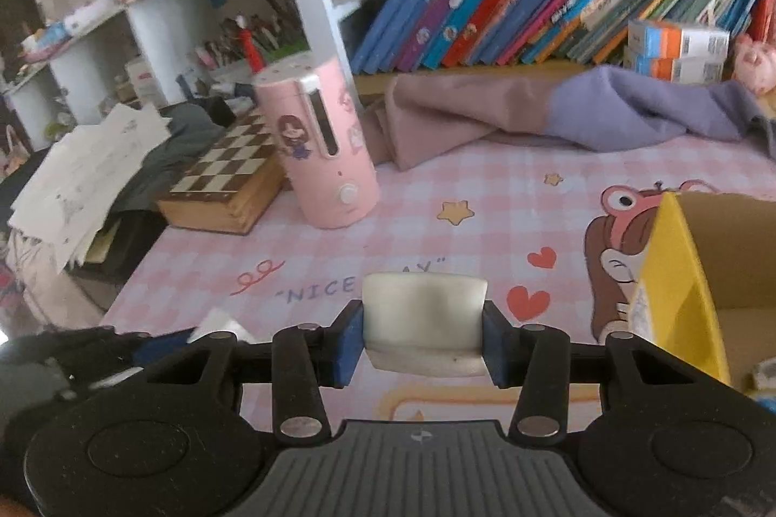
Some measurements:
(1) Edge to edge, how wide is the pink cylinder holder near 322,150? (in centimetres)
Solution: 8.0 centimetres
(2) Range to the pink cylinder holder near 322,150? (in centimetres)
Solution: 34.9 centimetres
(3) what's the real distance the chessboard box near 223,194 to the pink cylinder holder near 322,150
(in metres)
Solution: 0.151 metres
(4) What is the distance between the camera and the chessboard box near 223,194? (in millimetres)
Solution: 413 millimetres
